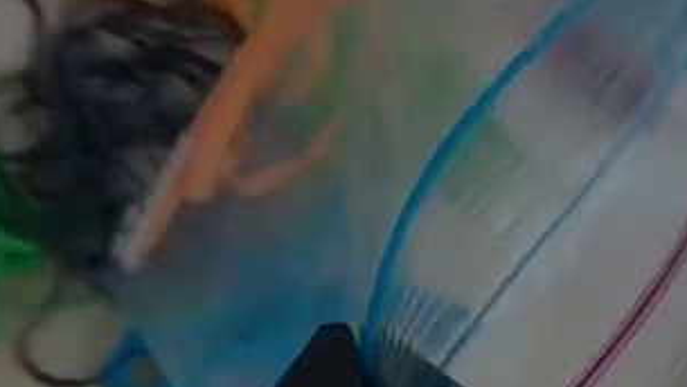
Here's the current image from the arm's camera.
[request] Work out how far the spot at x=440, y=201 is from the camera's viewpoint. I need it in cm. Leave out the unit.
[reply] 32.4
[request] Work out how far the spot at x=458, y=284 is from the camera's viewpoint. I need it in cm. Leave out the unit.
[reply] 32.1
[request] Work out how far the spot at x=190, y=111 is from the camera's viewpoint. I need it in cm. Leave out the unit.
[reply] 26.0
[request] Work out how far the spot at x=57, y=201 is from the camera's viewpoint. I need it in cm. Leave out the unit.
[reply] 23.0
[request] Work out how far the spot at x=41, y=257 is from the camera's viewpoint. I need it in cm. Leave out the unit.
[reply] 22.7
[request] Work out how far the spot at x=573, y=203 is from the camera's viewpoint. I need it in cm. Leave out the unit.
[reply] 35.7
